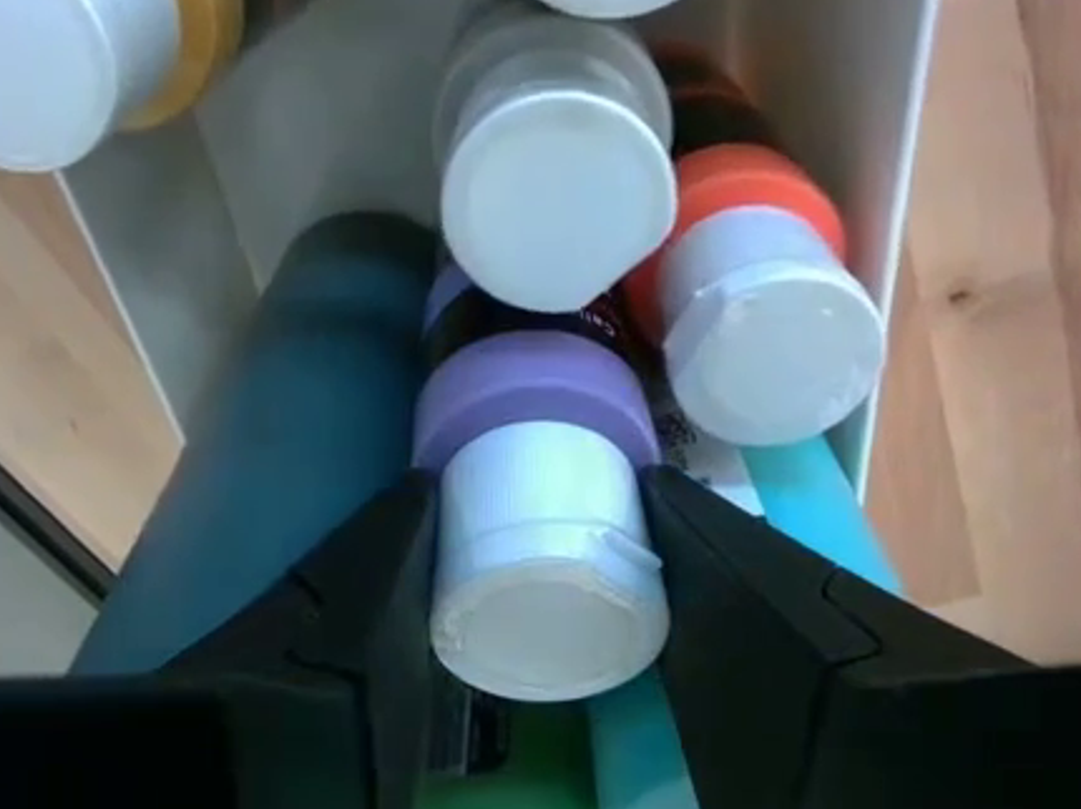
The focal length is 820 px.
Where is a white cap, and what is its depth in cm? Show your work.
Pixel: (549, 614)
Endpoints: (549, 423), (549, 699)
Apparent size = 699 - 423 = 276 px
Actual size ~ 3.2 cm
Distance = focal length * actual size / apparent size = 820 * 3.2 / 276 = 9.5 cm
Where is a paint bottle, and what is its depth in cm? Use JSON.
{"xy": [297, 450], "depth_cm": 12.5}
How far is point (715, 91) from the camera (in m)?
0.155
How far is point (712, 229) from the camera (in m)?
0.116
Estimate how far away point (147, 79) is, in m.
0.097
